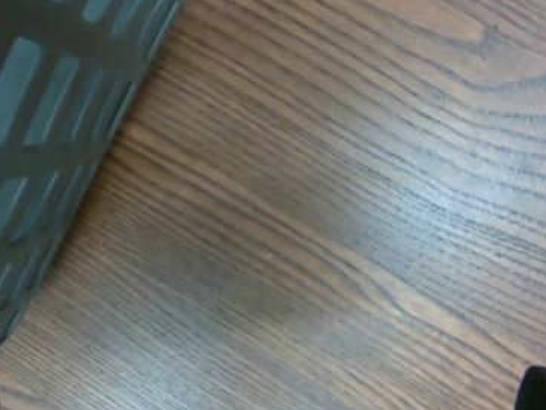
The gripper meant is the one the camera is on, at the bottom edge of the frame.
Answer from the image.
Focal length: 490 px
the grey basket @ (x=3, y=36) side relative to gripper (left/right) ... left
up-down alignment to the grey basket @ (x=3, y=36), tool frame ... 6.2 cm up
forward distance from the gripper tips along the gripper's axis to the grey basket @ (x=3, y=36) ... 3.4 cm
